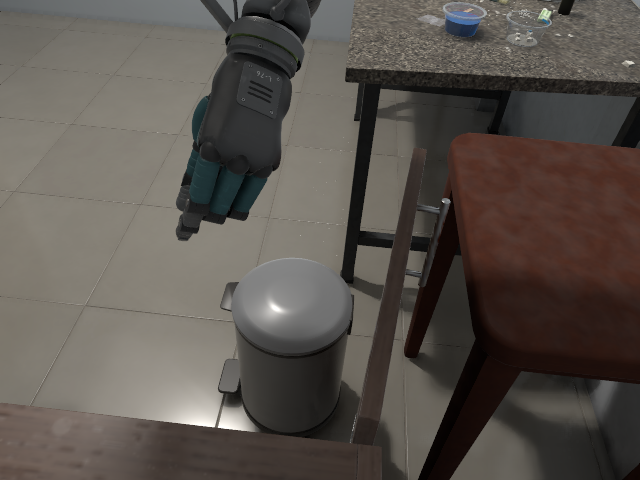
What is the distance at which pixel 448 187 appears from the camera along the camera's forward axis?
97.9 centimetres

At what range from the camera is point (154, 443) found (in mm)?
374

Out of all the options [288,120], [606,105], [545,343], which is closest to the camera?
[545,343]

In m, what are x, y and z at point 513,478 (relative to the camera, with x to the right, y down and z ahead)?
(0.442, 0.545, 1.161)

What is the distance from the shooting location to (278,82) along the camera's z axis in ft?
1.335

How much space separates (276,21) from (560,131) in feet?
5.006

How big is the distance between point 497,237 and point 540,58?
49.4 centimetres

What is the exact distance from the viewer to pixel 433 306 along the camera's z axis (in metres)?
1.215

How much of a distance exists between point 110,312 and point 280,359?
693 mm

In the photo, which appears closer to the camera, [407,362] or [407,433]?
[407,433]

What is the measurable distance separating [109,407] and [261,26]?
1116 mm

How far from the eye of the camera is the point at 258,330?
0.968m

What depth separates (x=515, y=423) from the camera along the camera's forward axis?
1.258m

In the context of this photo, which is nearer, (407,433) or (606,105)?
(407,433)

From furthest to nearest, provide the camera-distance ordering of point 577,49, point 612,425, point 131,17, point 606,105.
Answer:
point 131,17 → point 606,105 → point 612,425 → point 577,49

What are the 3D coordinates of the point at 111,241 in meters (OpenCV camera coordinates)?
(-0.672, 0.005, 1.638)

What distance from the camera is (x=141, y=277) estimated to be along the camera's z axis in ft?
5.035

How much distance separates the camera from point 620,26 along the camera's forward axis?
117.7 centimetres

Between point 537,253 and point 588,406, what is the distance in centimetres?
80.3

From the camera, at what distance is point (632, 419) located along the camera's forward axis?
1.132 meters

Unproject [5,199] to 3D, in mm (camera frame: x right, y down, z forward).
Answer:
(-1087, -140, 1756)

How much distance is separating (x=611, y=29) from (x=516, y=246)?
0.755 metres

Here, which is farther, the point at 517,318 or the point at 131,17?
the point at 131,17
